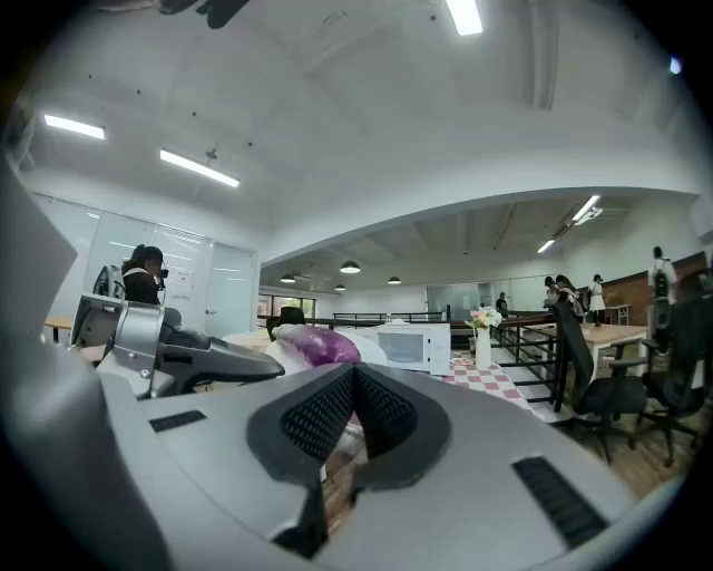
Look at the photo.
Checking the spot at (217,288) against the spot at (270,297), the one with less depth is the spot at (217,288).
Measured from the camera, the spot at (436,221) is 3.59 meters away.
From where the picture was taken, the spot at (344,126) is about 1.92 meters away.
